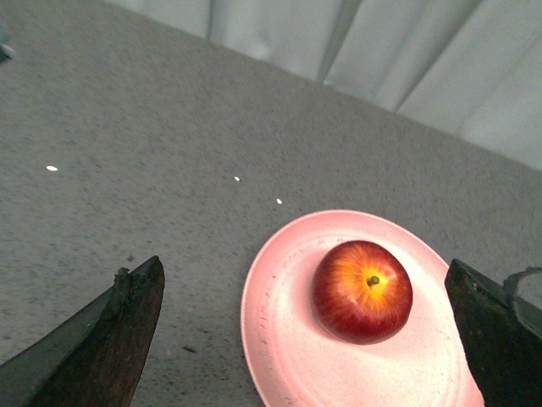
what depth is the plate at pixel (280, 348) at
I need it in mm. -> The camera is 272 millimetres from the plate at pixel (280, 348).
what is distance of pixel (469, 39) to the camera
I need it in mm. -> It's roughly 426 millimetres from the lens.
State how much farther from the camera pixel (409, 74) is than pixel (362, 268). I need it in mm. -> Roughly 239 millimetres.
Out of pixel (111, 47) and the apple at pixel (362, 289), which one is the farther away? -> pixel (111, 47)
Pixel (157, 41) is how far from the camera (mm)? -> Estimated at 508 millimetres.
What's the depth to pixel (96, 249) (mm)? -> It's roughly 294 millimetres from the lens.
